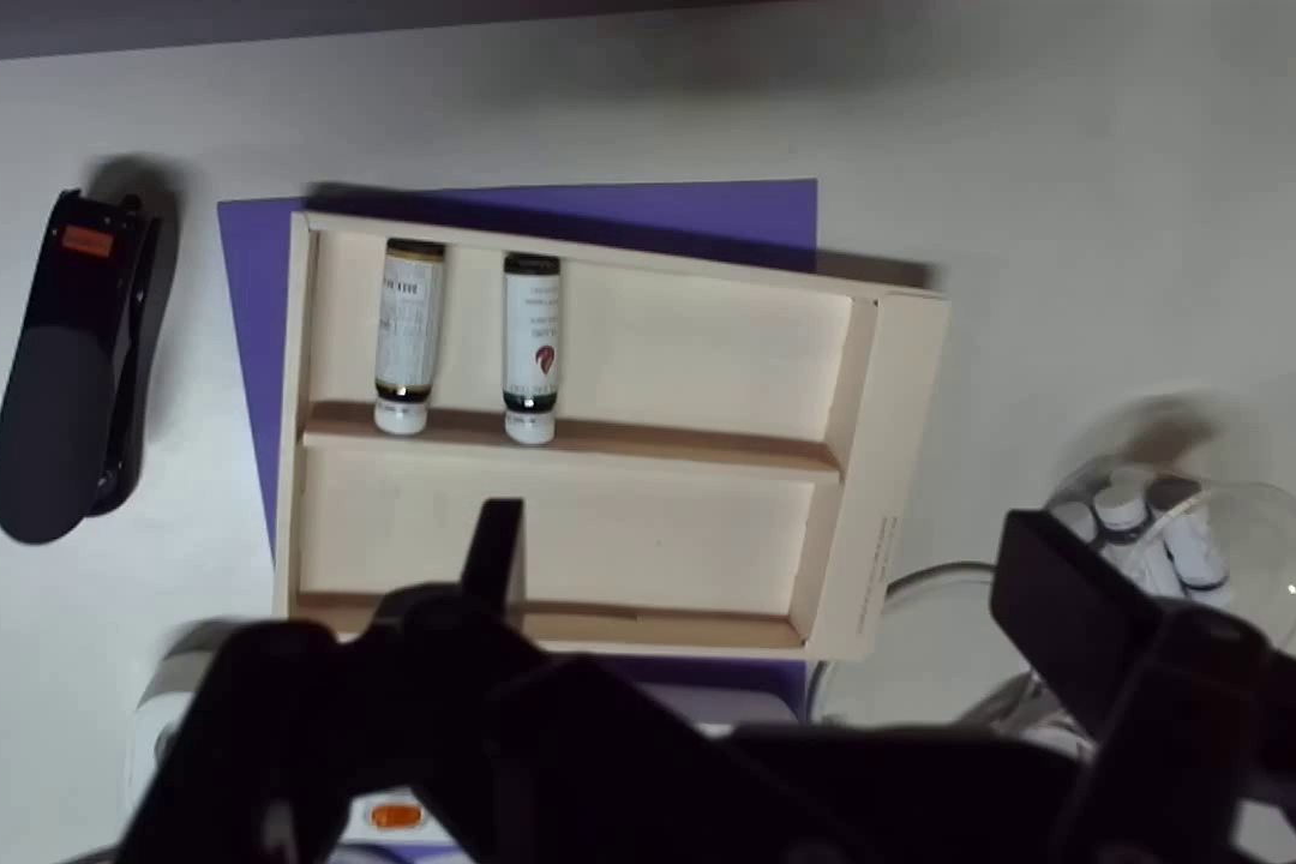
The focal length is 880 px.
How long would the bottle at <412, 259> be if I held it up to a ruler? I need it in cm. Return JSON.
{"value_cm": 8.5}
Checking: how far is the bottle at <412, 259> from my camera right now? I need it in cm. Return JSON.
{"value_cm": 36.9}
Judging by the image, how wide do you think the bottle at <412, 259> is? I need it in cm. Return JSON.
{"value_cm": 2.5}
